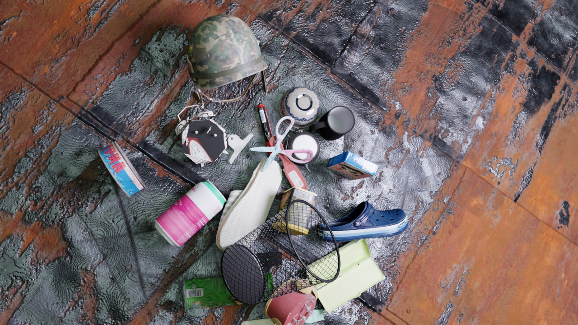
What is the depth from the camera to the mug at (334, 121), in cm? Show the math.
Edge pixels: (312, 133), (345, 106)
True span across the line of sight ≈ 11.4 cm
Span in pixels = √((345 − 312)² + (133 − 106)²) = 43 px
Focal length ≈ 410 px
Distance = focal length × true span ÷ span in pixels = 410 × 11.4 ÷ 43 = 108.7 cm
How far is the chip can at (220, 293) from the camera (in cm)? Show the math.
Edge pixels: (183, 294), (271, 285)
True span across the line of sight ≈ 21.7 cm
Span in pixels = √((271 − 183)² + (294 − 285)²) = 88 px
Distance = focal length × true span ÷ span in pixels = 410 × 21.7 ÷ 88 = 101.1 cm
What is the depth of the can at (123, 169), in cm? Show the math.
Edge pixels: (105, 146), (136, 192)
True span across the line of sight ≈ 13.0 cm
Span in pixels = √((136 − 105)² + (192 − 146)²) = 55 px
Distance = focal length × true span ÷ span in pixels = 410 × 13.0 ÷ 55 = 96.9 cm
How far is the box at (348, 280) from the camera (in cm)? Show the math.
Edge pixels: (317, 297), (376, 263)
True span across the line of sight ≈ 17.8 cm
Span in pixels = √((376 − 317)² + (297 − 263)²) = 68 px
Distance = focal length × true span ÷ span in pixels = 410 × 17.8 ÷ 68 = 107.3 cm
